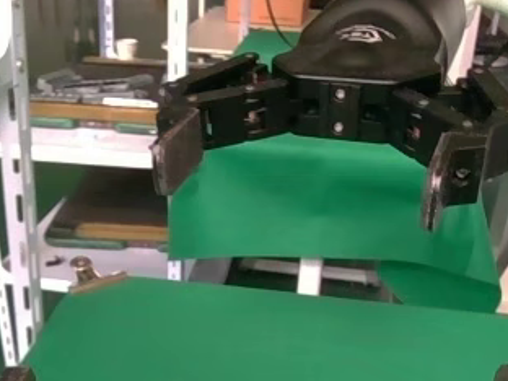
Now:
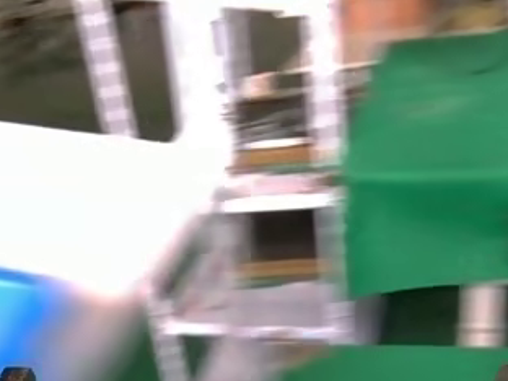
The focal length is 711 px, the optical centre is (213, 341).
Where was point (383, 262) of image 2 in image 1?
[215, 228]
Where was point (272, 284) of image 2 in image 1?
[115, 246]
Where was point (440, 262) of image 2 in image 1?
[269, 234]
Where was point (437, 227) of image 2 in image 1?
[269, 197]
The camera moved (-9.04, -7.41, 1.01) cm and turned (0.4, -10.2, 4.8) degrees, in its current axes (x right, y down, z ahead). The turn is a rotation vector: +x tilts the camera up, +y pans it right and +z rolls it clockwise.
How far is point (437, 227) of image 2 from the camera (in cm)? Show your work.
In image 1: (269, 197)
Lens distortion: small
With the camera's turn undone = (269, 197) rotated by (-0.4, 10.2, -4.8) degrees = (387, 188)
Parallax in x = 387 - 437 = -50 px
Pixels from centre = 387 - 213 = 174 px
Depth = (focal length * move right - pixels from centre * move ahead) / parallax = (711 * (-9.04) - 174 * 1.01) / (-50) = (-6427.44 - 175.74) / (-50) = -6603.18 / (-50) = 132.1 cm
